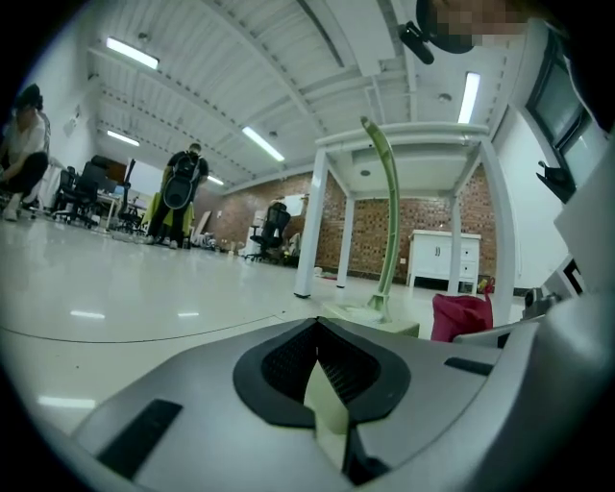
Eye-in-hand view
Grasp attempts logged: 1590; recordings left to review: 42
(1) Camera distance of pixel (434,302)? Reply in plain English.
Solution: 0.5 feet from the camera.
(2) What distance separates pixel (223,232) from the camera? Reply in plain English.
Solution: Maybe 17.0 feet.
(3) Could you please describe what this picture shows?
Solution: This is a wide-angle view from low in a bright room, with a grey and black gripper in front, a curved green object and a white table beyond it, and people and office chairs in the background.
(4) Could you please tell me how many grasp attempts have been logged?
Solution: 1590 grasp attempts have been logged.
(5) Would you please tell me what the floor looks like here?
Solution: The floor is pale, smooth and shiny, with reflections of the ceiling lights.
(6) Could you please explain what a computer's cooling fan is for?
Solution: It moves air through the computer to carry heat away from its parts so they don't overheat.
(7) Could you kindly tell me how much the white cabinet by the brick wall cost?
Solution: I'm sorry, but the photo doesn't show what the cabinet cost.
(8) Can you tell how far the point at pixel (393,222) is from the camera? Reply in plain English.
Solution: The depth is 0.6 feet.
